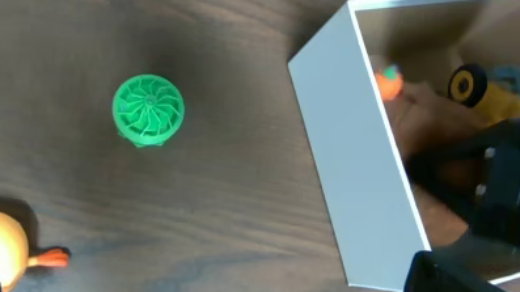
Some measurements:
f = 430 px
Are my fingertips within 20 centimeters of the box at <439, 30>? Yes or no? No
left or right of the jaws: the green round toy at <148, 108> left
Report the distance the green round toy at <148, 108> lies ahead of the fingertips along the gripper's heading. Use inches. 8.0
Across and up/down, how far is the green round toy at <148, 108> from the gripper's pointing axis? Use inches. 1.3 left / 2.0 down
